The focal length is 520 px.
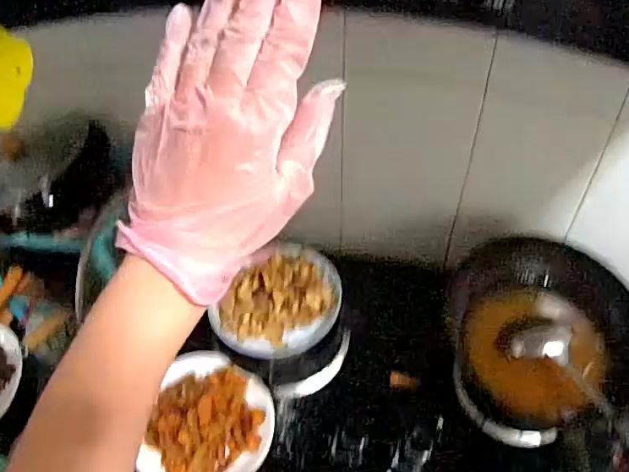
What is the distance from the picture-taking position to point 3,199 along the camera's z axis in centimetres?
73.0

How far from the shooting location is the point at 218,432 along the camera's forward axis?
0.68 m

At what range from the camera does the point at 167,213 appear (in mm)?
243

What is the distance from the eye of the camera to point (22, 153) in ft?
2.40

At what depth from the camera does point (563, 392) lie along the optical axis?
2.282 ft

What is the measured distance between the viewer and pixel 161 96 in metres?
0.25

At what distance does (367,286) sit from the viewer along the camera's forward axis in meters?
0.86

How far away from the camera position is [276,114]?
23.8 centimetres
